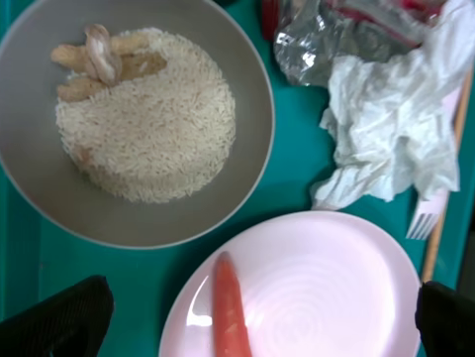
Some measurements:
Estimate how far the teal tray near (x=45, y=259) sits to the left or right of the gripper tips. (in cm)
Looks like 12.7 cm to the left.
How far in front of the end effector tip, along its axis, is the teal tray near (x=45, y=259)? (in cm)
Looks like 7.5 cm.
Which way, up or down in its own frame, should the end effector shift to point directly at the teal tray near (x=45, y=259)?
Move down.
